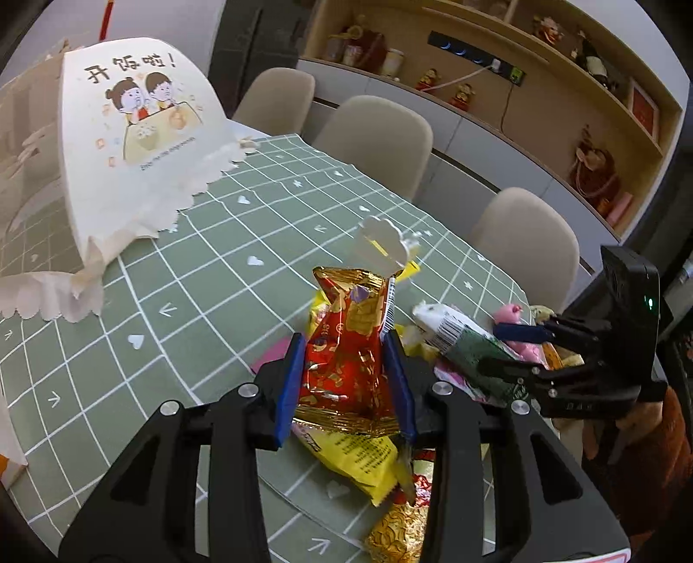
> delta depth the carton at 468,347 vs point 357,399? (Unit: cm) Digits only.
8.0
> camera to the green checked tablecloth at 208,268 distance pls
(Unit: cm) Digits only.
22.7
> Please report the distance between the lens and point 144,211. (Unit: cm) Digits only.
21.8
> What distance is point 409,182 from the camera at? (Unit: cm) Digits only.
85.8
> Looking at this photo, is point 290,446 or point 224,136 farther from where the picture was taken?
point 224,136
